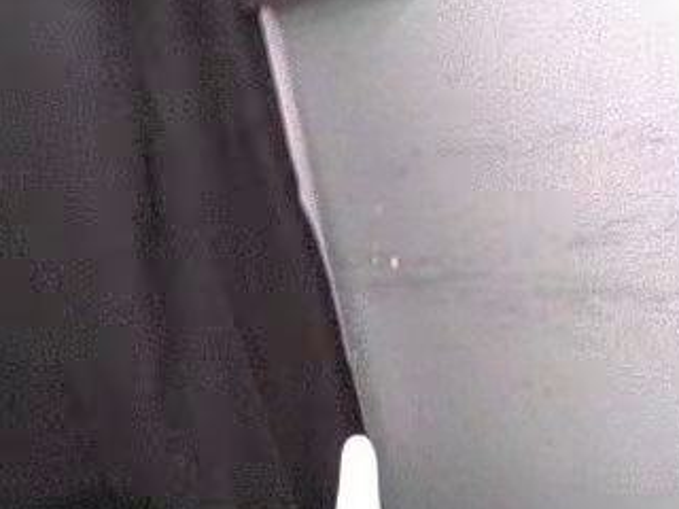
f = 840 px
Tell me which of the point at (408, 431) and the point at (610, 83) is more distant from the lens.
Between the point at (408, 431) and the point at (610, 83), the one lying at greater depth is the point at (408, 431).
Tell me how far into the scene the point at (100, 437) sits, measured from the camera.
The point at (100, 437) sits 88 cm from the camera.
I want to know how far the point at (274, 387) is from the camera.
The point at (274, 387) lies at roughly 94 cm from the camera.
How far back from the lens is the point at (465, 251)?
The point at (465, 251) has a depth from the camera of 83 cm.
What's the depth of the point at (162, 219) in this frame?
The point at (162, 219) has a depth from the camera of 89 cm.
